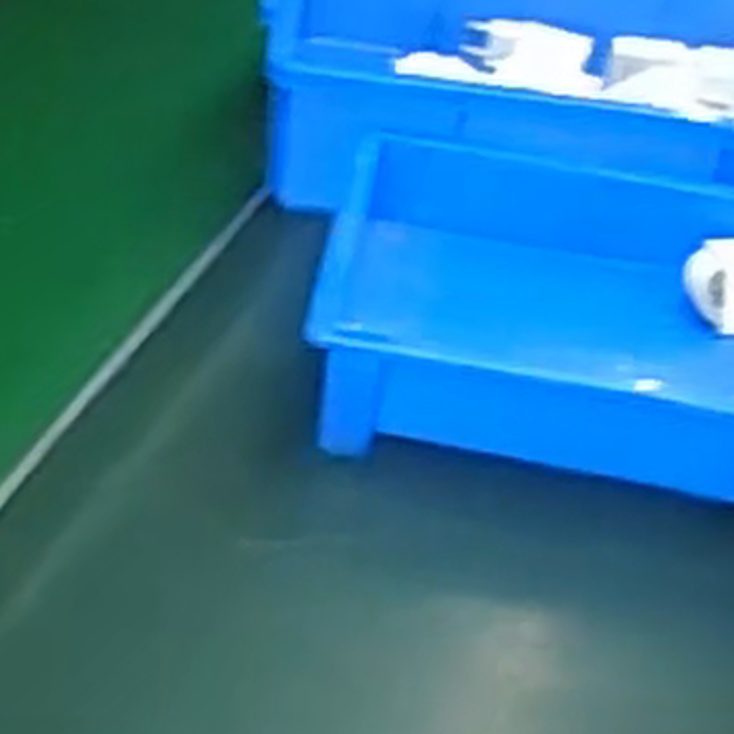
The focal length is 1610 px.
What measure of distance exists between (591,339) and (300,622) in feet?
0.875

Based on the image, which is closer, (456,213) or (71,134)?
(456,213)

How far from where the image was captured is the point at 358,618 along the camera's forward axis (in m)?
0.706

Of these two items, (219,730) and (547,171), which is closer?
(219,730)

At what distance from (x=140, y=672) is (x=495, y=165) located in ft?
1.228

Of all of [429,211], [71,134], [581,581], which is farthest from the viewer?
[71,134]

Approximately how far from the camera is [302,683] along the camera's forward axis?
2.181 feet

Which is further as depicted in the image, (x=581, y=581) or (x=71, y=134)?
(x=71, y=134)

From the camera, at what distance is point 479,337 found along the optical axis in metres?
0.877

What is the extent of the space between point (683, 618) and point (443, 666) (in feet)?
0.391

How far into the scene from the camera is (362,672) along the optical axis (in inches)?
26.83

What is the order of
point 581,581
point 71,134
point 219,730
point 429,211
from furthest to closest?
1. point 71,134
2. point 429,211
3. point 581,581
4. point 219,730

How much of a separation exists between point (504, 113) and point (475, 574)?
0.274m

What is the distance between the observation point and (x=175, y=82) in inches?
45.89

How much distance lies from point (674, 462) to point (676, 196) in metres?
0.188

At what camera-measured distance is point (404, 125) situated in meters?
0.877

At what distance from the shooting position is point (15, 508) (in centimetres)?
68.9

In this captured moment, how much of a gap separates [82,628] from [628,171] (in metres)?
0.413

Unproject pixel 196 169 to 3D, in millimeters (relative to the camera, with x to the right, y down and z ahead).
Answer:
(-115, -133, 1075)

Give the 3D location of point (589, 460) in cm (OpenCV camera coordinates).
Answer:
(10.3, 4.3, 76.2)

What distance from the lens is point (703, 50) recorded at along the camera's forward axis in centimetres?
108.2

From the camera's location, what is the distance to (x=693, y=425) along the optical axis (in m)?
0.751

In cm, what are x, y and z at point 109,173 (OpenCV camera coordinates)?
(-16.7, -12.5, 103.1)
